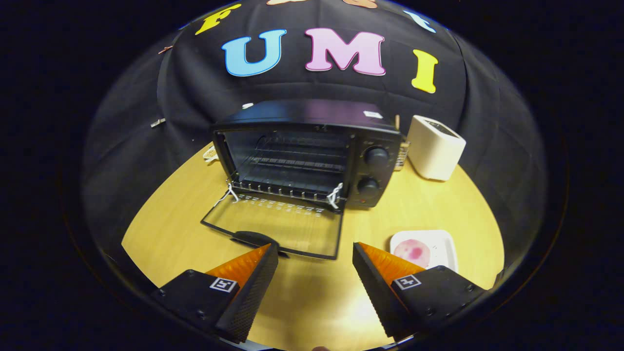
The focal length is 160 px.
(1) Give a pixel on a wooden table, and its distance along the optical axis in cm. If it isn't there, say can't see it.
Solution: (x=195, y=204), 32.8 cm
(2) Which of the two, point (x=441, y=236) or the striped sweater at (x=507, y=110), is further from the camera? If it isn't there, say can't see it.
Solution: can't see it
